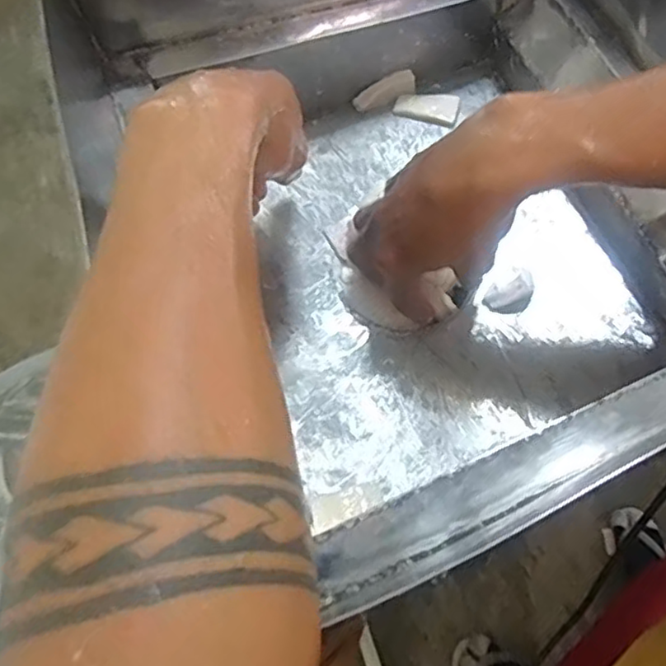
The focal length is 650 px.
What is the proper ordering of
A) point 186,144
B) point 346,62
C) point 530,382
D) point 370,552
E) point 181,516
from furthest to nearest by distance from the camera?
point 346,62
point 530,382
point 370,552
point 186,144
point 181,516

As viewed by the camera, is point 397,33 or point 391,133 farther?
point 391,133

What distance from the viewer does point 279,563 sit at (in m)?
0.189

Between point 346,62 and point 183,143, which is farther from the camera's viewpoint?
point 346,62

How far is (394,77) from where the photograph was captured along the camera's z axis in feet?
1.590

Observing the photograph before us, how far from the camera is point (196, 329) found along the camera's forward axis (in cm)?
21.5

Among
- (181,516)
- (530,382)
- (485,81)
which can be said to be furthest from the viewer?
(485,81)

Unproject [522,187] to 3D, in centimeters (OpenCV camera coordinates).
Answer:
(9.1, -6.9, 29.2)

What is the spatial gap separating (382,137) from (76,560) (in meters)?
0.390

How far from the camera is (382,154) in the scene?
49.0 centimetres

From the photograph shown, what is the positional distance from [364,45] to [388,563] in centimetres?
34.0

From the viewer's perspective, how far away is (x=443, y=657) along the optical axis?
1290 mm

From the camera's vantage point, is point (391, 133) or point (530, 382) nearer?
point (530, 382)

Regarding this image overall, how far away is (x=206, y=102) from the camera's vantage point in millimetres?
271

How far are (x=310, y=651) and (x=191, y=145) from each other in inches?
6.95

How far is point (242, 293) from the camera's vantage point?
0.234 meters

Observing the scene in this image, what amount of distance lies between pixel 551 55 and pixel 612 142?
8.12 inches

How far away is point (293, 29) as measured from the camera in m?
0.435

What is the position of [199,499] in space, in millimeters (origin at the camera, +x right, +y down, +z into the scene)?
(-32, 40, 185)

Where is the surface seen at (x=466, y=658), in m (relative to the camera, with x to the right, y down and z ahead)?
(0.249, 0.557, 1.261)

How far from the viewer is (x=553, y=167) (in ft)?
0.919

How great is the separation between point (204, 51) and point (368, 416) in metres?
0.268

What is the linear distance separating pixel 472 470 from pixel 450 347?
120 mm
